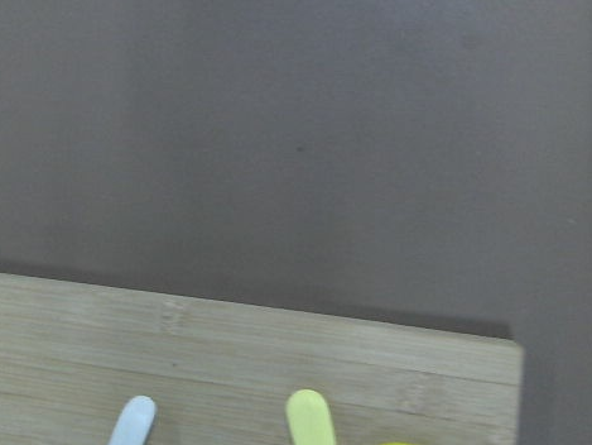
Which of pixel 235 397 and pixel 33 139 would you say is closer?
pixel 235 397

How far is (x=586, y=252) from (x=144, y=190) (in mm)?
249

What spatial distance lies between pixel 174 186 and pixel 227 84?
0.067 m

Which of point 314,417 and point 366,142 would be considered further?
point 366,142

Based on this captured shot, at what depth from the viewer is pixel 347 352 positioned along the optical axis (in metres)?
0.316

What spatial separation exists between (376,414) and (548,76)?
0.205 meters

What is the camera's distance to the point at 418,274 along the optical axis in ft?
1.080

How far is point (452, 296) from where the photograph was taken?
12.93 inches

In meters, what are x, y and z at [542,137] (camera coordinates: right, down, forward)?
(0.135, -0.047, 0.324)

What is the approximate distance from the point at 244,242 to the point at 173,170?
0.194 ft

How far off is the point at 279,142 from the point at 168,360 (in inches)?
5.37

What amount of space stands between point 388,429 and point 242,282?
0.110 metres

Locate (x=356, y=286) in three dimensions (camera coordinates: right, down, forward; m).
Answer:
(0.034, 0.036, 0.331)

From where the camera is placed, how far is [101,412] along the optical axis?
12.83 inches

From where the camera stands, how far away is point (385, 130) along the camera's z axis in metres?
0.329

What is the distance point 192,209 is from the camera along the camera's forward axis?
1.105 ft

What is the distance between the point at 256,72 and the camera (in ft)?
1.092

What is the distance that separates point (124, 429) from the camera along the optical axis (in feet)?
1.038

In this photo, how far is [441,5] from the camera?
0.326m

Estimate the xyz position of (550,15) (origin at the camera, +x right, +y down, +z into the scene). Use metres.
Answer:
(0.141, -0.114, 0.322)
